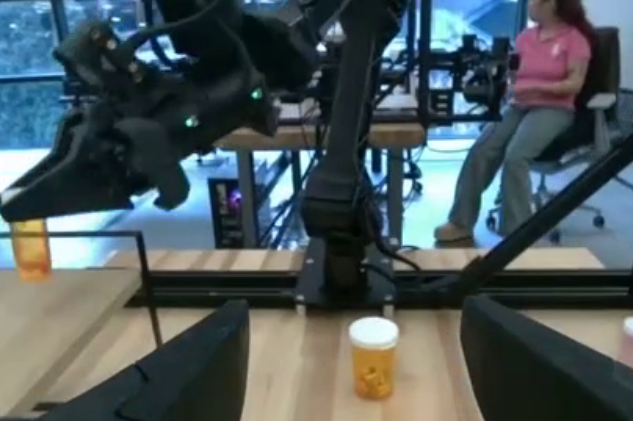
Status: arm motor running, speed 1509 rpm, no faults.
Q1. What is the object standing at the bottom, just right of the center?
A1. An orange pill bottle with a white lid.

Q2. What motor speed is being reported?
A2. 1509 rpm.

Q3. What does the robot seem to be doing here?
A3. Handling pill bottles.

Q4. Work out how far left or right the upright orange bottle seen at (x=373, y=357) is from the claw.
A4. right: 5 cm

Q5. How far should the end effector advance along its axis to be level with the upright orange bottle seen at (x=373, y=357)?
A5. 30 cm

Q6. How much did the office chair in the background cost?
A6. Can't tell from the photo.

